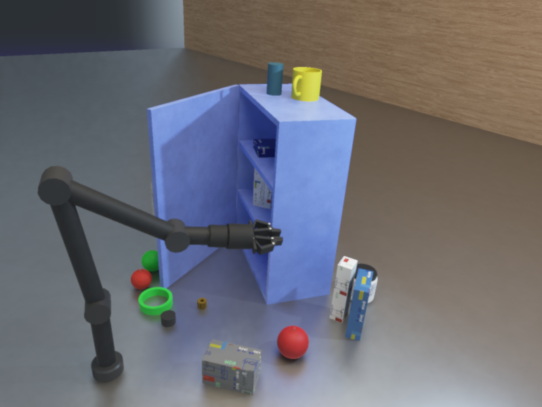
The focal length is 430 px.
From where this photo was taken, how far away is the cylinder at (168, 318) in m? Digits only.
1.14
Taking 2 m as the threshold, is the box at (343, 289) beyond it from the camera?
No.
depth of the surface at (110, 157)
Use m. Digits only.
2.17
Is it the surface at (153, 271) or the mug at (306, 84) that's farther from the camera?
surface at (153, 271)
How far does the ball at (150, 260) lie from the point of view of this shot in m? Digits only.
1.32
